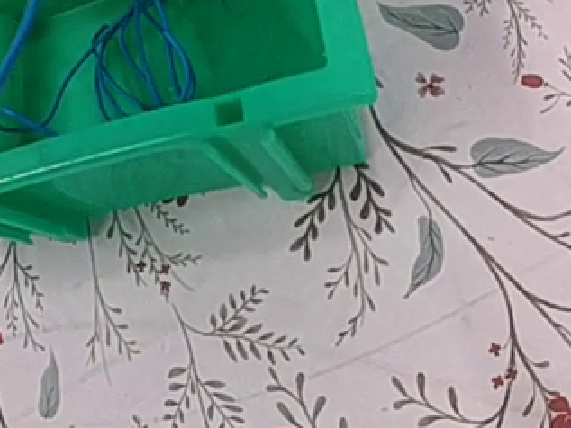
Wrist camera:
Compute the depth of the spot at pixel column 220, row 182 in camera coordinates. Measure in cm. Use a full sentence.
The depth of the spot at pixel column 220, row 182 is 21.2 cm.
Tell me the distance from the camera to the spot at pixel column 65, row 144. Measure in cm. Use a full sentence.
The z-distance from the camera to the spot at pixel column 65, row 144 is 15.3 cm.
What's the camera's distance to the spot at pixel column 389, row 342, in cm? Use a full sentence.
Measured from the camera, the spot at pixel column 389, row 342 is 19.9 cm away.
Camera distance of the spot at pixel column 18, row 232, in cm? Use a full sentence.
The z-distance from the camera to the spot at pixel column 18, row 232 is 20.9 cm.
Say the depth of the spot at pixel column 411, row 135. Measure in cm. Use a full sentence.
Seen from the camera, the spot at pixel column 411, row 135 lies at a depth of 21.3 cm.
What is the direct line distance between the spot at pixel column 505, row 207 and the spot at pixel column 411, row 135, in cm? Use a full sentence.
The estimated distance from the spot at pixel column 411, row 135 to the spot at pixel column 505, row 207 is 4.1 cm.
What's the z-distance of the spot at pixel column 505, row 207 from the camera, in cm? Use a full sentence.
Seen from the camera, the spot at pixel column 505, row 207 lies at a depth of 20.0 cm.
